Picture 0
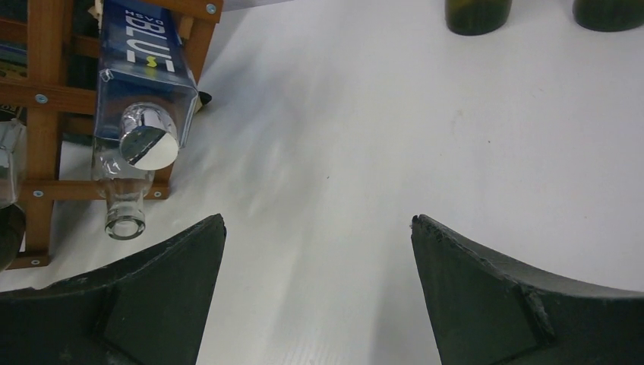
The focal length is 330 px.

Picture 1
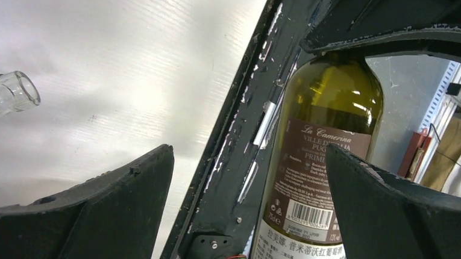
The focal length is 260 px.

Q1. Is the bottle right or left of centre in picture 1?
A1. left

